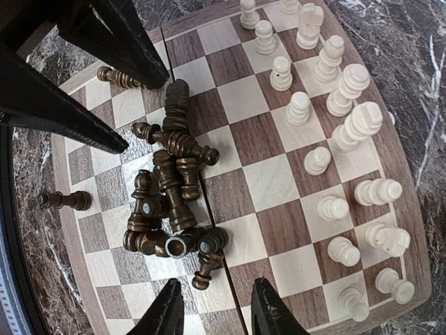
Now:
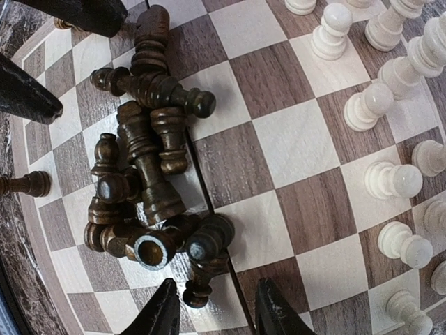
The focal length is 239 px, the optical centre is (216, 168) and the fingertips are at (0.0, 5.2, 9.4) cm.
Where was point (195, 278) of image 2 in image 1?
[201, 269]
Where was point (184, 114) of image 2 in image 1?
[198, 162]
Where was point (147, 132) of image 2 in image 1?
[173, 172]
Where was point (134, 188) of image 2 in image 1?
[163, 208]
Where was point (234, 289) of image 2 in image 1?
[226, 279]
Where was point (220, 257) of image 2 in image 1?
[218, 254]
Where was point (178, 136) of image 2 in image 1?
[194, 176]
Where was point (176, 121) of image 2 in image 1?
[194, 166]
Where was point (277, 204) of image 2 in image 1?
[257, 222]
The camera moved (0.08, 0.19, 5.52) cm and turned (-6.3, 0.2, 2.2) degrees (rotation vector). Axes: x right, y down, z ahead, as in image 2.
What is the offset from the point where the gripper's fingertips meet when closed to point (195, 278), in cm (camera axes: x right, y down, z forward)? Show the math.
In image 1: (201, 269)
Lens distortion: large, but it mostly cancels out here
With the camera's turn undone = (201, 269) rotated by (6.3, -0.2, -2.2) degrees = (204, 240)
Shift in y = 240 − 278 = -38 px
Pixels from centre = 240 − 168 = 72 px
Depth = (focal length × move down − pixels from centre × move ahead) / shift = (239 × 0.19 − 72 × 5.52) / (-38) = (45.41 − 397.44) / (-38) = -352.03 / (-38) = 9.3 cm
Right of the camera ≈ -0.9 cm
Down from the camera ≈ 4.6 cm
From the fingertips = (right, down, depth) − fingertips = (-0.9, 4.6, 9.3) − (0.0, 5.2, 9.4) = (-0.9, -0.6, -0.1) cm
Would closing now pinch that exact spot? yes
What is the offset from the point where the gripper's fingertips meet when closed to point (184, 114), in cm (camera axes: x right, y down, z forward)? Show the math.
In image 1: (198, 162)
Lens distortion: small
With the camera's turn undone = (198, 162) rotated by (6.3, -0.2, -2.2) degrees = (196, 136)
Shift in y = 136 − 114 = 22 px
Pixels from centre = 136 − 168 = -32 px
Depth = (focal length × move down − pixels from centre × move ahead) / shift = (239 × 0.19 − (-32) × 5.52) / 22 = (45.41 − (-176.64)) / 22 = 222.05 / 22 = 10.1 cm
Right of the camera = (x − centre x) × depth / focal length = (184 − 216) × 10.1 / 239 = -1.4 cm
Down from the camera = (y − centre y) × depth / focal length = (114 − 168) × 10.1 / 239 = -2.3 cm
From the fingertips = (right, down, depth) − fingertips = (-1.4, -2.3, 10.1) − (0.0, 5.2, 9.4) = (-1.4, -7.5, 0.7) cm
Would closing now pinch that exact spot? no
